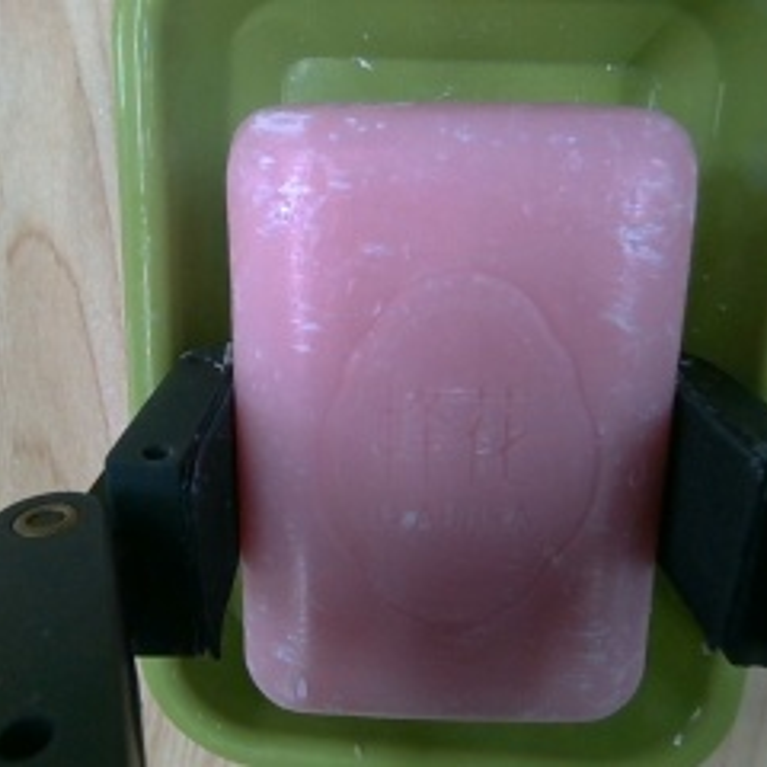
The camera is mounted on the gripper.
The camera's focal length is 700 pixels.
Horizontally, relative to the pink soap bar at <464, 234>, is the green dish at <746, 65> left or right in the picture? right
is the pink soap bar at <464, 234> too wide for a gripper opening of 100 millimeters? no
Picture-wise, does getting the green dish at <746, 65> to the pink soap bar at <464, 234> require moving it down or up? down
